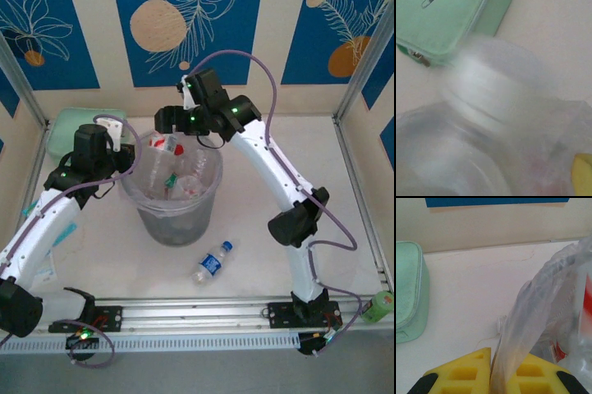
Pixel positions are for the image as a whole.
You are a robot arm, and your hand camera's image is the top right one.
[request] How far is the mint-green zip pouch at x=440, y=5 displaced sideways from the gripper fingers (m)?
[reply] left: 0.064 m
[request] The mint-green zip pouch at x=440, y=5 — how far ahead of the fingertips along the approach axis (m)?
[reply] about 0.393 m
